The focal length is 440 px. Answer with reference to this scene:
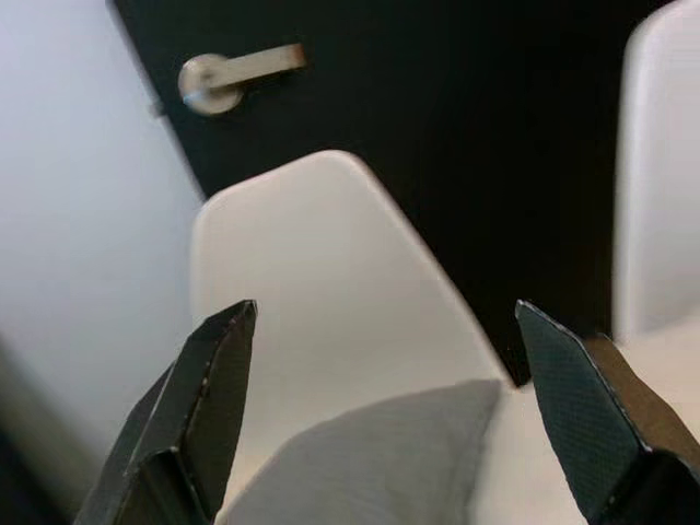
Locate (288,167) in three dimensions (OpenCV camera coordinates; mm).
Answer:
(-73, -104, 517)

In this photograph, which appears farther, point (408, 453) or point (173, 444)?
point (408, 453)

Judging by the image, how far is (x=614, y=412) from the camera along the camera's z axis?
71mm

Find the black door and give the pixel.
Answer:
(458, 121)

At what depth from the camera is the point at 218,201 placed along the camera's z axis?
20.62 inches

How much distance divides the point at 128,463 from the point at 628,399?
7.8cm

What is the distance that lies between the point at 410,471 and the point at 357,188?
30.0cm

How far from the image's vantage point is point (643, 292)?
39.3 cm

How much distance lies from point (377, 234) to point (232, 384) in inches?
16.53

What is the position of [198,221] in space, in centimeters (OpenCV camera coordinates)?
(-18.3, -4.3, 53.2)

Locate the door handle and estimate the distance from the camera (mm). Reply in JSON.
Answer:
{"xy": [224, 78], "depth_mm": 527}

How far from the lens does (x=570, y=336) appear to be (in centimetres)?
8.7

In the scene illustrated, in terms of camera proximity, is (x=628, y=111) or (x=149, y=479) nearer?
(x=149, y=479)

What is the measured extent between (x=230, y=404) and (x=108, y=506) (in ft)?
0.090

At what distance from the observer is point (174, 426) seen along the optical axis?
0.225 feet

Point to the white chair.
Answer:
[328, 284]

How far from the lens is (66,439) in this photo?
822mm

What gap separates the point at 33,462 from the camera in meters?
0.833

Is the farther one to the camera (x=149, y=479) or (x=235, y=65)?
(x=235, y=65)

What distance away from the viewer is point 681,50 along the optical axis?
0.395 metres
